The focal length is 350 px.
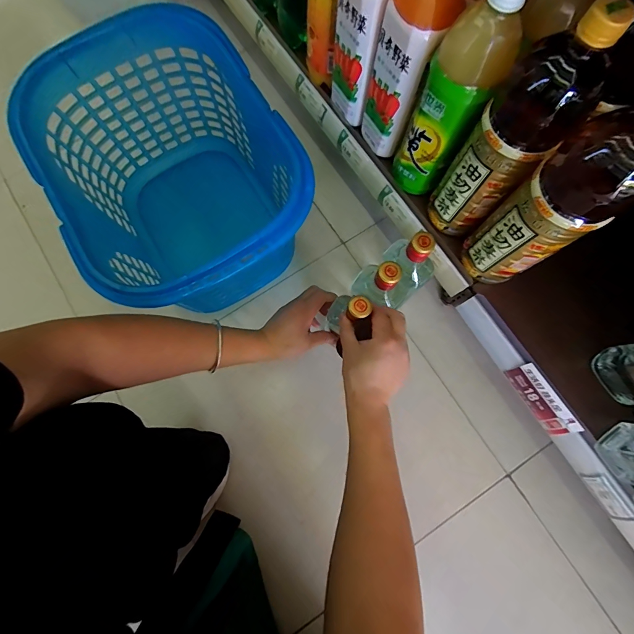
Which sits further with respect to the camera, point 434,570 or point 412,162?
point 434,570

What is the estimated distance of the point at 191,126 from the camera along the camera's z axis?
68.1cm

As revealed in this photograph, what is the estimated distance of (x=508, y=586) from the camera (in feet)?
1.859

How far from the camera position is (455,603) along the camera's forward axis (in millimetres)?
569

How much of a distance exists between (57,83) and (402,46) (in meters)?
0.486

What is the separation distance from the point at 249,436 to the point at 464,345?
0.444m

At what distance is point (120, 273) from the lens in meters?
0.485

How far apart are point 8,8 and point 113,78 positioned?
615mm

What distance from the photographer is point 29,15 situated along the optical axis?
853 millimetres

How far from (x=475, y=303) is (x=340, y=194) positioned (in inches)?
14.31

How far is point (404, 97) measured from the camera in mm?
432

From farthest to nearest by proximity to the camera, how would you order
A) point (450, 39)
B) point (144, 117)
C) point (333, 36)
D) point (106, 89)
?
point (144, 117)
point (106, 89)
point (333, 36)
point (450, 39)

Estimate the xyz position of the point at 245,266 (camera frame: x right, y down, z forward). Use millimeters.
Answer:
(-88, -63, 423)

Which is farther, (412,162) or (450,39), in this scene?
(412,162)

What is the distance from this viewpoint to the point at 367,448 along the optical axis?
358mm

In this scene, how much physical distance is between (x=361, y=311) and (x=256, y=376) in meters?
0.362

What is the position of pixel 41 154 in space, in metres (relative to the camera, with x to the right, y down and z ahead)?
(-0.384, -0.226, 0.479)

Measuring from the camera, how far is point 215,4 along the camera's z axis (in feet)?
2.677

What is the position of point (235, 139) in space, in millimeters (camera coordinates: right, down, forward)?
(-160, -349, 681)

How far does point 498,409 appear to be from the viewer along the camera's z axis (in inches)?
24.71

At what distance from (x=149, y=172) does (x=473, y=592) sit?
3.179 feet

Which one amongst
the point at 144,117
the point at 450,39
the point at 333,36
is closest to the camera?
the point at 450,39

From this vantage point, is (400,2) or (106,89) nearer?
(400,2)
